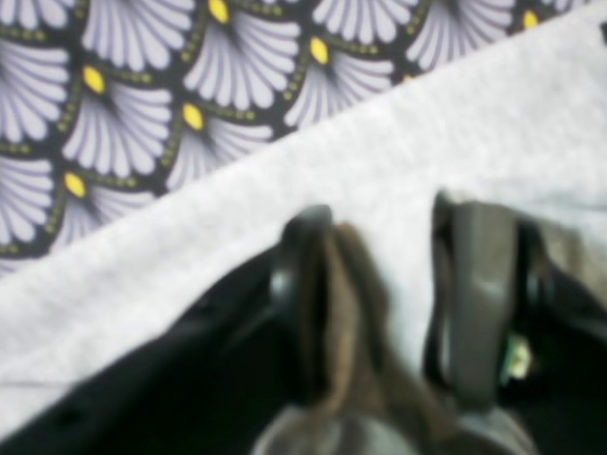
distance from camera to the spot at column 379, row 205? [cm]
About 12.9 cm.

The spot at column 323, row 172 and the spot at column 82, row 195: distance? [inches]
About 2.6 in.

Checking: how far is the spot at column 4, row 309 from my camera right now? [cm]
About 14.4 cm.

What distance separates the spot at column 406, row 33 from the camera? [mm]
About 137 mm.

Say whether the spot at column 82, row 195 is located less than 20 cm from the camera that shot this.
Yes.

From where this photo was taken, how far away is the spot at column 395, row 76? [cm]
About 13.9 cm.

